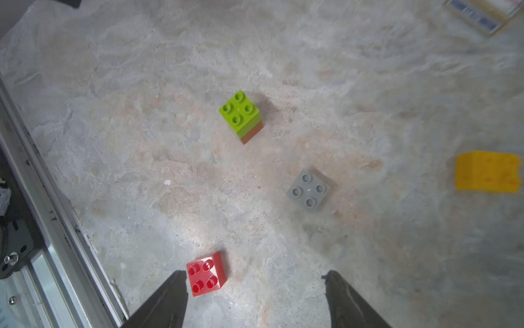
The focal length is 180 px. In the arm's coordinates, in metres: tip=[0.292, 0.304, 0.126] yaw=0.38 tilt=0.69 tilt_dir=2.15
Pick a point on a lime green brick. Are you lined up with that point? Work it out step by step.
Lime green brick: pixel (241, 114)
Spot straight below the gripper: (271, 245)
Error right in the picture ≈ -0.026 m
Error up in the picture ≈ 0.126 m
Picture right, in the arm's axes = (cos(yaw), sin(yaw)) = (cos(0.38), sin(0.38)) = (0.929, 0.371)
Picture up, in the arm's axes = (-sin(yaw), cos(yaw)) = (-0.371, 0.929)
Move = error right × picture right + error up × picture up = -0.026 × (0.929, 0.371) + 0.126 × (-0.371, 0.929) = (-0.071, 0.107) m
Goal = tip + move = (0.292, 0.304) + (-0.071, 0.107) = (0.221, 0.411) m
Length of the move = √((-0.071)² + 0.107²) = 0.128 m
Lined up (within 0.02 m)? 0.128 ≥ 0.02, so no
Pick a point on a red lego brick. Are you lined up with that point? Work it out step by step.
Red lego brick: pixel (206, 274)
Spot straight below the gripper: (271, 245)
Error right in the picture ≈ -0.066 m
Error up in the picture ≈ -0.025 m
Picture right, in the arm's axes = (cos(yaw), sin(yaw)) = (cos(0.38), sin(0.38)) = (0.929, 0.371)
Picture up, in the arm's axes = (-sin(yaw), cos(yaw)) = (-0.371, 0.929)
Move = error right × picture right + error up × picture up = -0.066 × (0.929, 0.371) + (-0.025) × (-0.371, 0.929) = (-0.052, -0.048) m
Goal = tip + move = (0.292, 0.304) + (-0.052, -0.048) = (0.240, 0.256) m
Length of the move = √((-0.052)² + (-0.048)²) = 0.071 m
Lined up (within 0.02 m)? 0.071 ≥ 0.02, so no
